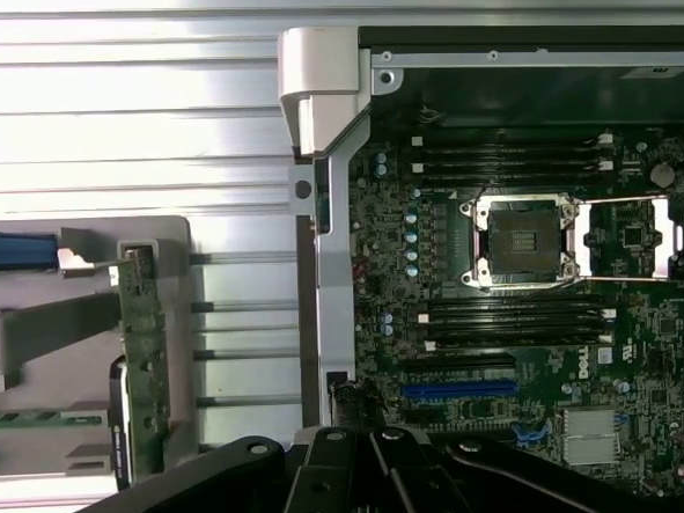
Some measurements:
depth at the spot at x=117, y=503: 3 inches
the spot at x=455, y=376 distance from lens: 14 inches
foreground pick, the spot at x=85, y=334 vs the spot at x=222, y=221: the spot at x=85, y=334
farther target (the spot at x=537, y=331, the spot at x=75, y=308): the spot at x=537, y=331
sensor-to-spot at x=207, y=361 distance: 15 inches
